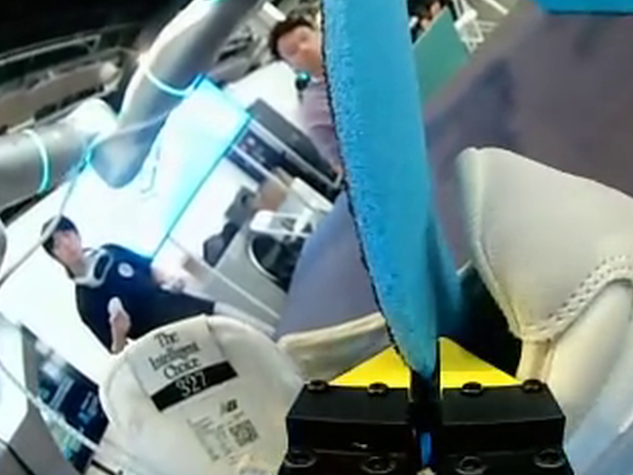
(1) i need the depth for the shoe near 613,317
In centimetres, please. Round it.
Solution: That's 7 centimetres.
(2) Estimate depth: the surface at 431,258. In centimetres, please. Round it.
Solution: I'd say 10 centimetres.
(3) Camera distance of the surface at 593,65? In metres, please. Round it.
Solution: It's roughly 0.28 metres from the lens.
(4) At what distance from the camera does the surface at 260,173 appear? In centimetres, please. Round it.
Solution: About 433 centimetres.
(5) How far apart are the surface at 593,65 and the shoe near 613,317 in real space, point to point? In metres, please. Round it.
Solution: Around 0.32 metres.
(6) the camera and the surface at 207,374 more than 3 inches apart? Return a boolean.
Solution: True
